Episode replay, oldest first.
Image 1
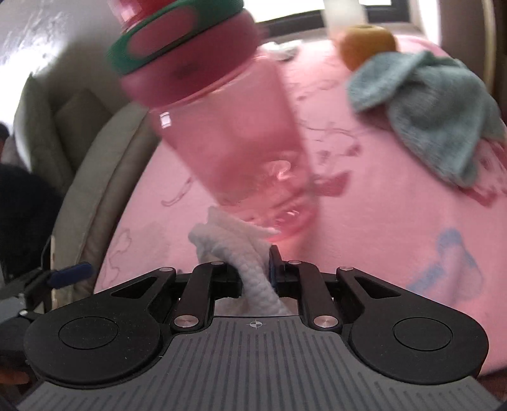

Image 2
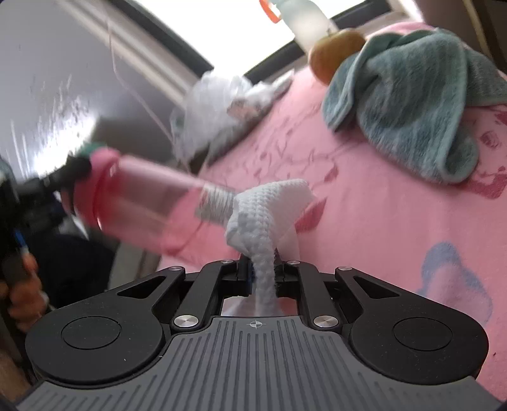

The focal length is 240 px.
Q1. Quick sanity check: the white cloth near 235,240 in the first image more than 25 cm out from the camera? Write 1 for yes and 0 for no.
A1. 0

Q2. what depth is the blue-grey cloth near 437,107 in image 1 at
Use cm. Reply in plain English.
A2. In camera coordinates, the blue-grey cloth near 437,107 in image 1 has a depth of 13.8 cm.

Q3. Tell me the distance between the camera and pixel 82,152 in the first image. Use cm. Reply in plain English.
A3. In camera coordinates, pixel 82,152 in the first image has a depth of 53.3 cm.

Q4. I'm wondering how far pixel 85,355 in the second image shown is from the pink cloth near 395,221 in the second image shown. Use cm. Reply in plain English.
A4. Going straight from the pink cloth near 395,221 in the second image shown to pixel 85,355 in the second image shown covers 17.0 cm.

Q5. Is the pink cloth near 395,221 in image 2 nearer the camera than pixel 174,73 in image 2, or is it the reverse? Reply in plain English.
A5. In the comparison between the pink cloth near 395,221 in image 2 and pixel 174,73 in image 2, the closer to the camera is the pink cloth near 395,221 in image 2.

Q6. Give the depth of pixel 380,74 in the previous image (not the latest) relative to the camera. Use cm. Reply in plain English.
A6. The camera's distance to pixel 380,74 in the previous image (not the latest) comes out to 18.4 cm.

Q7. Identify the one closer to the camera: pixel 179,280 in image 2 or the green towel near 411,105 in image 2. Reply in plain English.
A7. From the camera's viewpoint, the closer of pixel 179,280 in image 2 and the green towel near 411,105 in image 2 is pixel 179,280 in image 2.

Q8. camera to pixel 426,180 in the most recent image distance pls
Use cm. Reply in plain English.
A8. As far as I can tell, pixel 426,180 in the most recent image is 13.3 cm from the camera.

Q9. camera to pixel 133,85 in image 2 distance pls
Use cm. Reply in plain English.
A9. Pixel 133,85 in image 2 sits 46.6 cm from the camera.

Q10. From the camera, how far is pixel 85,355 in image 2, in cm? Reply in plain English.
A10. Pixel 85,355 in image 2 is at a depth of 3.6 cm.

